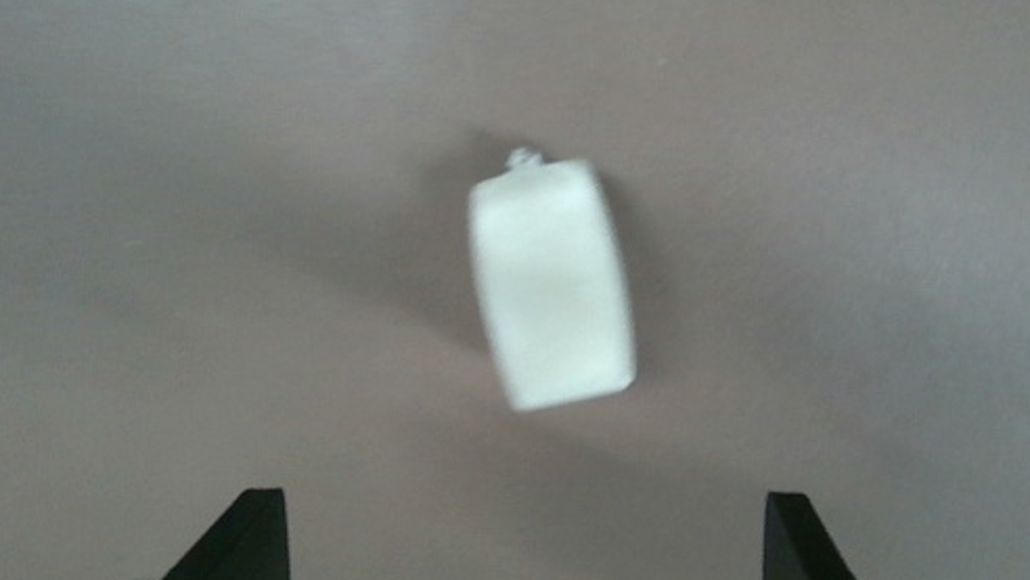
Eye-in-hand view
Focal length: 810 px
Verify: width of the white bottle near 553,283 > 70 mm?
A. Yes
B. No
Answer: B
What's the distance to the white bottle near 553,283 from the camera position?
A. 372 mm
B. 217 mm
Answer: B
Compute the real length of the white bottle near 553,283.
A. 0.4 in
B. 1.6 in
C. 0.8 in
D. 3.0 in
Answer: D
